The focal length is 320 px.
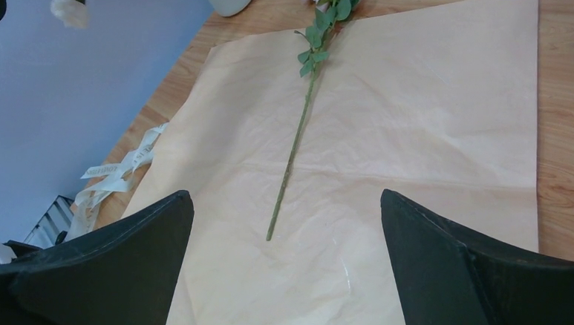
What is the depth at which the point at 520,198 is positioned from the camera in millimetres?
299

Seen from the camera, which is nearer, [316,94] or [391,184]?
[391,184]

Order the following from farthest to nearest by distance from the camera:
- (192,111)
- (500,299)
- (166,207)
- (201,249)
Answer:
(192,111) > (201,249) > (166,207) > (500,299)

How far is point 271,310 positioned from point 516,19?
1.490ft

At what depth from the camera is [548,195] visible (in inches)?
11.53

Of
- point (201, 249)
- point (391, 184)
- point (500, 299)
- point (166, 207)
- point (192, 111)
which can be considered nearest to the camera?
point (500, 299)

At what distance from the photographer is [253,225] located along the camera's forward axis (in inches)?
16.88

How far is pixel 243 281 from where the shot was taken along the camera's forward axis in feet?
1.311

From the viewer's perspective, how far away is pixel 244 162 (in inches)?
19.00

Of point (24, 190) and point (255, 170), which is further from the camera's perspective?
point (24, 190)

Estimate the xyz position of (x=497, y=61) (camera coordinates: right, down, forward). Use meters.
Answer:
(0.248, -0.119, 0.369)

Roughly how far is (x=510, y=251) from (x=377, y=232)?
27.7 cm

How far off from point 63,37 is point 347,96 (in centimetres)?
54.8

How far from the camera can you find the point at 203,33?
71.7 cm

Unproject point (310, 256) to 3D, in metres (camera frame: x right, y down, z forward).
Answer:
(0.028, 0.109, 0.372)

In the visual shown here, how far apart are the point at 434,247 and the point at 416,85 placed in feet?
1.187

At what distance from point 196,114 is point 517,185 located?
0.486m

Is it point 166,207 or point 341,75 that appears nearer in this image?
point 166,207

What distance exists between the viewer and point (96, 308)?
72 millimetres

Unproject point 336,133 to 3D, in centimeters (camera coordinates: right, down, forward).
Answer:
(6.7, -3.9, 43.0)

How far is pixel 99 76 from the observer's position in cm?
65.9

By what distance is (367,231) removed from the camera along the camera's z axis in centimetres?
35.3

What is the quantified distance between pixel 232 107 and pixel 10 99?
1.341ft
